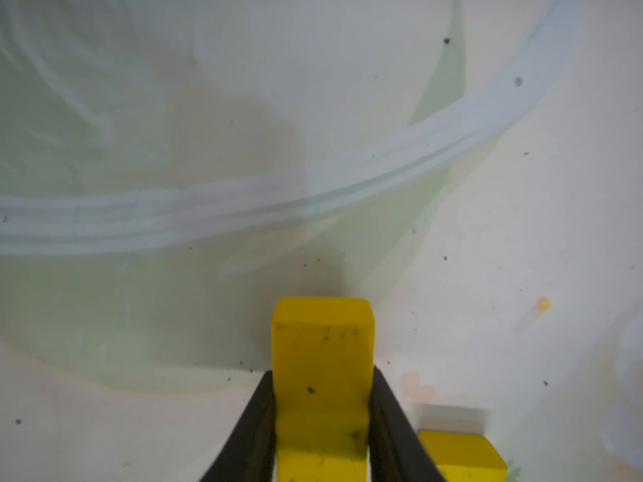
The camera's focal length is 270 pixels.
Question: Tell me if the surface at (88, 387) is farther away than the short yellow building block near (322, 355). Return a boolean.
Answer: true

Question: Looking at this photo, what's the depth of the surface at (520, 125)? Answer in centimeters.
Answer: Estimated at 9.7 cm.

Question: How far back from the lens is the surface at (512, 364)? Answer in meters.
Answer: The surface at (512, 364) sits about 0.113 m away.

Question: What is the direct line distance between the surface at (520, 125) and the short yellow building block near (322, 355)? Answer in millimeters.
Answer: Roughly 103 mm in a straight line.

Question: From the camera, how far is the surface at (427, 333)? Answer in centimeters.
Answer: That's 10.8 cm.

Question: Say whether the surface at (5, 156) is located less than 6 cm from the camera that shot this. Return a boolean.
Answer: false

